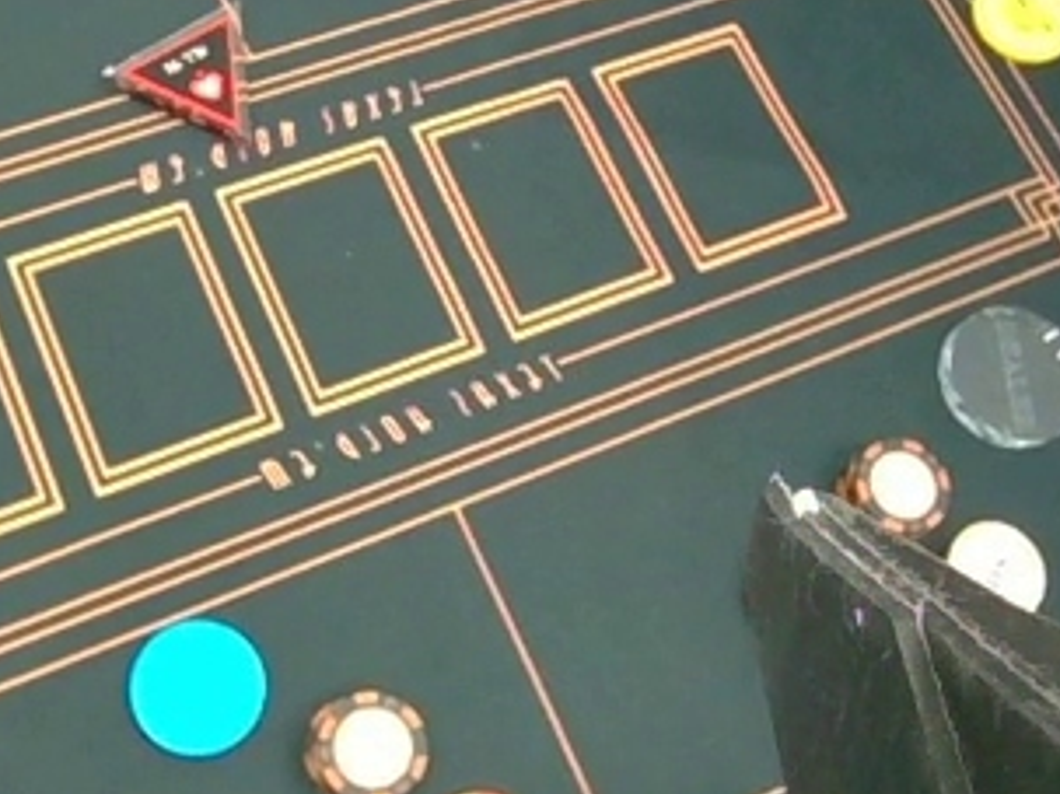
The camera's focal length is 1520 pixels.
To fit around the blue disc, the fingers should spread 4.9 centimetres.
Of the yellow chip and the blue disc, the shallower in depth is the blue disc.
